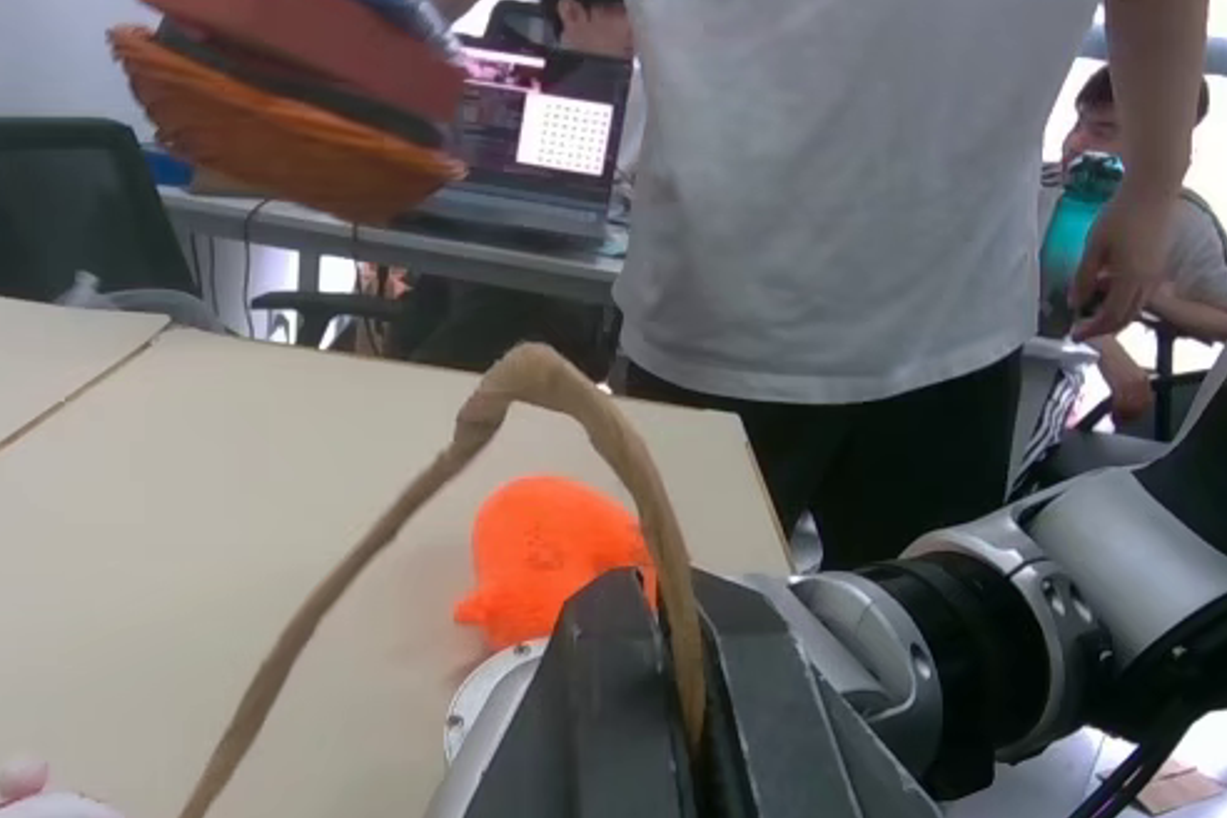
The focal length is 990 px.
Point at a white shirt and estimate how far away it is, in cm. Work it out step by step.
Position in the image: (869, 148)
Opposite edges: (639, 163), (1038, 163)
Apparent size = 1038 - 639 = 399 px
True size ≈ 33.2 cm
Distance = focal length · true size / apparent size = 990 · 33.2 / 399 = 82.4 cm
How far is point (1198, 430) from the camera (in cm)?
27.6
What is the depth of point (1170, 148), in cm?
85.1
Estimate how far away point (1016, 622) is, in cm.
27.0
